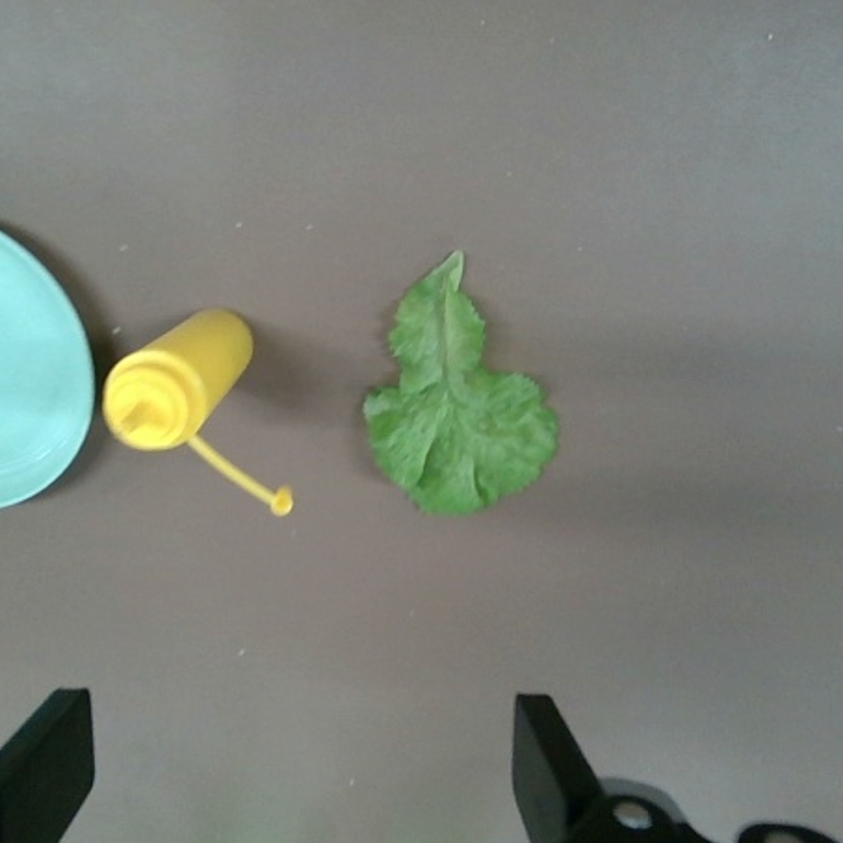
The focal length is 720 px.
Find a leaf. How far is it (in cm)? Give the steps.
Location: (461, 435)
Opposite edges: (395, 318), (501, 497)
Size in pixels = sqrt((501 - 395)**2 + (497 - 318)**2) = 208 px
Real size ~ 14.1 cm
Depth = focal length * real size / size in pixels = 720 * 14.1 / 208 = 48.8 cm
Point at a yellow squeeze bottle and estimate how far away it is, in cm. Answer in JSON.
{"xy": [169, 385], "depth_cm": 32.1}
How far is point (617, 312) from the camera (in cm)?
45.0
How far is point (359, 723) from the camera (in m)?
0.568
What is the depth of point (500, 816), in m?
0.598
